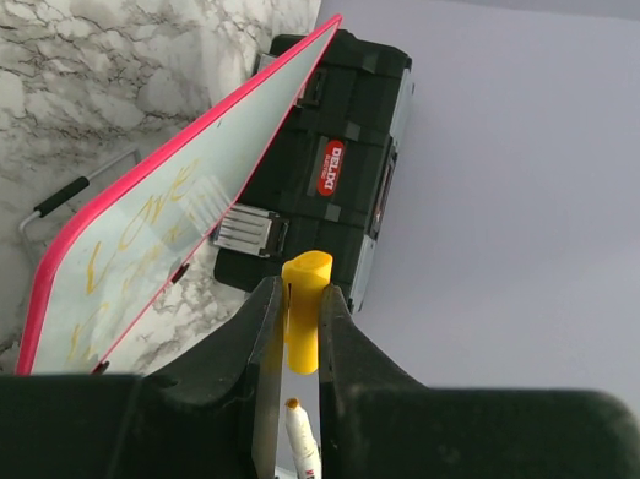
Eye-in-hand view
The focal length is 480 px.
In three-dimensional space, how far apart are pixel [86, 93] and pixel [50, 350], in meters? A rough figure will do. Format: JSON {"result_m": 0.24}
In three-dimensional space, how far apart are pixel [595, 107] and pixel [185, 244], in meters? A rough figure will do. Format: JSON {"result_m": 0.72}
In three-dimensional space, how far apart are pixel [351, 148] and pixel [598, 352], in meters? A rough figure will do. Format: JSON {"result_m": 0.51}
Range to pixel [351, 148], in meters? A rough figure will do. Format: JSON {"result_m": 0.69}
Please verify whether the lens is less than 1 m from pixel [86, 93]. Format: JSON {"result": true}
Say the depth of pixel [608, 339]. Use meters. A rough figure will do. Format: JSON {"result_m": 0.76}
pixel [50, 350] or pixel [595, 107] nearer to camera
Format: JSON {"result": "pixel [50, 350]"}
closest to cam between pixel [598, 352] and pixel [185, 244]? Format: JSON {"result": "pixel [185, 244]"}
